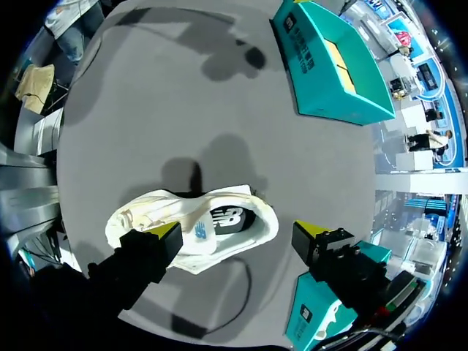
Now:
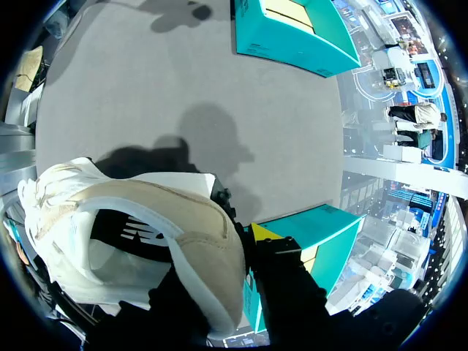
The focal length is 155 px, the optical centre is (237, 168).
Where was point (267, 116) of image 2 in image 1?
[325, 178]
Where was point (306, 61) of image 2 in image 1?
[353, 117]
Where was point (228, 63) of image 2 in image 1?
[293, 127]
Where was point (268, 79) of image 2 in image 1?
[325, 140]
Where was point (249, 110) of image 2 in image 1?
[313, 174]
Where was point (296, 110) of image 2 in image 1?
[344, 166]
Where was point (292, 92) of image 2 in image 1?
[341, 149]
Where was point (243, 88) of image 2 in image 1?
[308, 154]
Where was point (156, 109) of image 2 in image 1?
[230, 181]
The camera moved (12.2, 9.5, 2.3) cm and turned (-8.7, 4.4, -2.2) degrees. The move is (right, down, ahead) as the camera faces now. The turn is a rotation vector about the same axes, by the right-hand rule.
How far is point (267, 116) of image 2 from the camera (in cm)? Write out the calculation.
In image 1: (325, 178)
Lens distortion: too large to triangulate
Estimated depth: about 32.7 cm
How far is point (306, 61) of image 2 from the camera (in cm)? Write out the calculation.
In image 1: (353, 117)
Lens distortion: too large to triangulate
Estimated depth: about 29.3 cm
